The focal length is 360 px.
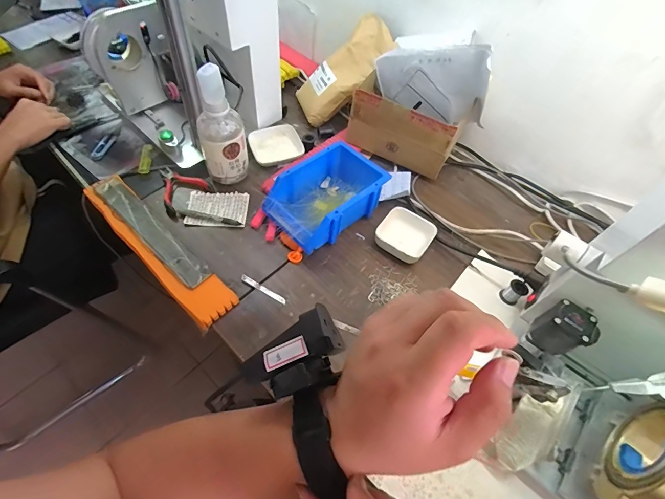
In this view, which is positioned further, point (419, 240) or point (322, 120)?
point (322, 120)

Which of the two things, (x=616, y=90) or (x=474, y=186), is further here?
(x=474, y=186)

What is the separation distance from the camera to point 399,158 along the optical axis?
2.266 ft

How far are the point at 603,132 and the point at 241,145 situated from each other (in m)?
0.59

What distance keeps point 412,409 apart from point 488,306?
1.354 feet

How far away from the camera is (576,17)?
1.714ft

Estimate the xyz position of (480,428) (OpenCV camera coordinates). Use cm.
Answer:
(8.2, 10.0, 20.9)

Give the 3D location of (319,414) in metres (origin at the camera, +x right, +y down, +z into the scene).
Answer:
(-0.009, 0.112, 0.248)

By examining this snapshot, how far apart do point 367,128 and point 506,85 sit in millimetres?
255

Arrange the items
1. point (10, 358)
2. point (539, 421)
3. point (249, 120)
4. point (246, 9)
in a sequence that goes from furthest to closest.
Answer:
point (10, 358) > point (249, 120) > point (246, 9) > point (539, 421)

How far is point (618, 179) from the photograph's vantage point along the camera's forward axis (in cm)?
59.3

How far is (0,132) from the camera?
599mm

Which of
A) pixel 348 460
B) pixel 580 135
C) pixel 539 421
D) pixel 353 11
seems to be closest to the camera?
pixel 348 460

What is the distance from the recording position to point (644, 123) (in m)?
0.54

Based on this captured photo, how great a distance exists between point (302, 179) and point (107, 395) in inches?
37.58

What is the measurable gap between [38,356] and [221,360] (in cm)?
53.1

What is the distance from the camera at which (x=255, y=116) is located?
0.70m

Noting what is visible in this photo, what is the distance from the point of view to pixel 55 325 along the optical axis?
100.9cm

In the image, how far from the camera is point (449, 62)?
0.60 metres

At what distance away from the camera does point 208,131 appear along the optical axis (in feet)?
1.88

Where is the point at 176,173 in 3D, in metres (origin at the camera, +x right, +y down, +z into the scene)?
(-0.295, -0.143, 0.646)

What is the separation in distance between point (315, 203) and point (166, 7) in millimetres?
361

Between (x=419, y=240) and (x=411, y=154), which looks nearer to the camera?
(x=419, y=240)
